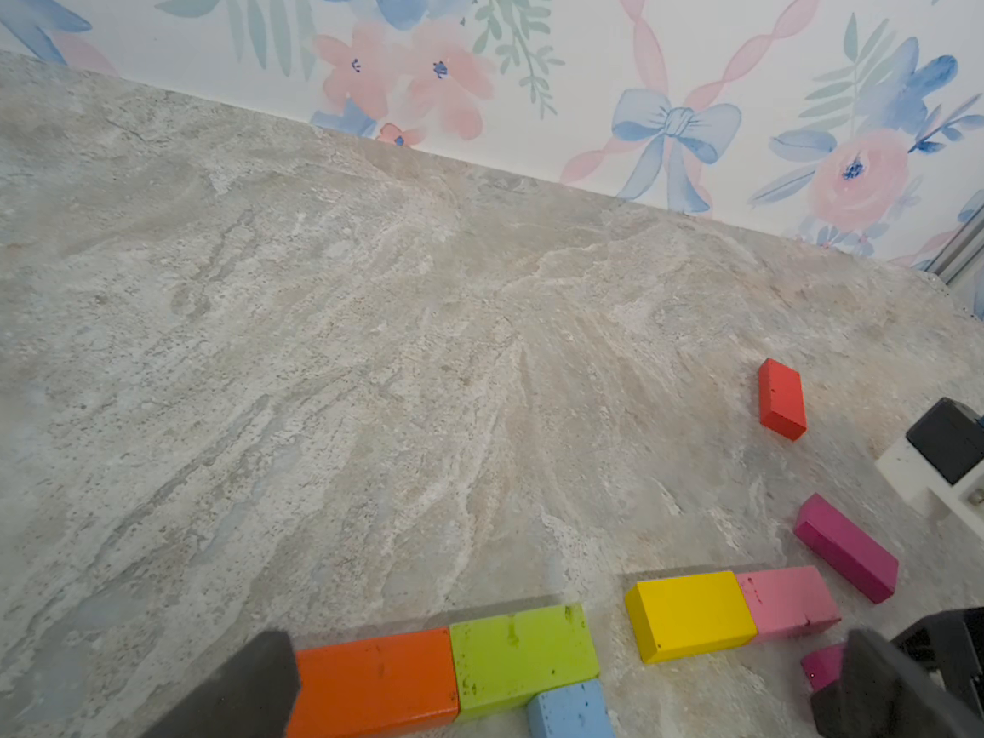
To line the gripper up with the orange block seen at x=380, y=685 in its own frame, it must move 10.7 cm down.
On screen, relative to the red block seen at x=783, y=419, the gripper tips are lower.
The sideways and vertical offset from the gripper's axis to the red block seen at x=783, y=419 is 14.7 cm to the right and 14.4 cm down.
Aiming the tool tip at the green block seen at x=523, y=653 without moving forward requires 1.9 cm to the left and 12.0 cm down.
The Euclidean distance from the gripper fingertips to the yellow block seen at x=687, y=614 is 19.0 cm.
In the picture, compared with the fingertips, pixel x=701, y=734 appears lower.
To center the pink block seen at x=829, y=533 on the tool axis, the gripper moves 15.2 cm to the right and 16.5 cm down.
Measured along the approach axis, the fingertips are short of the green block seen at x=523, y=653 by 8.4 cm.
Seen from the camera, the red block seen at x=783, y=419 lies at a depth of 39.5 cm.
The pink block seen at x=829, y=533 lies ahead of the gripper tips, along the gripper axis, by 18.6 cm.
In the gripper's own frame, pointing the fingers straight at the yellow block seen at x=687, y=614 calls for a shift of 5.3 cm to the right and 14.1 cm down.
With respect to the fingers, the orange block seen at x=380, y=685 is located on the left.
